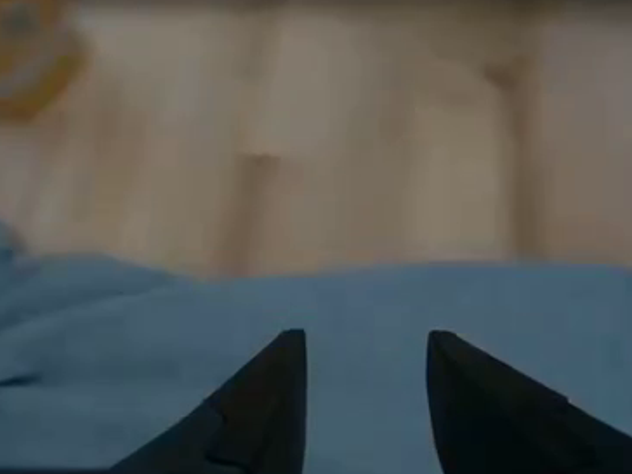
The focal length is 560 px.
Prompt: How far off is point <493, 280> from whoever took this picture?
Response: Depth: 10.0in.

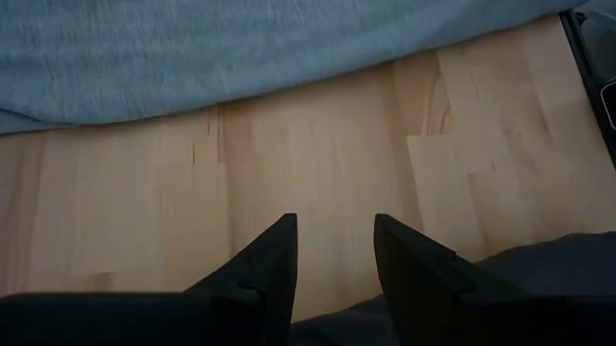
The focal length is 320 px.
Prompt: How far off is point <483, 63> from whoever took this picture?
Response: Depth: 11.2in.

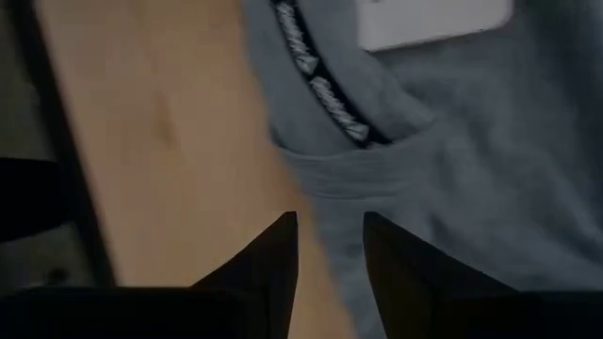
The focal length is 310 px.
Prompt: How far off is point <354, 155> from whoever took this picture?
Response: Depth: 4.8in.

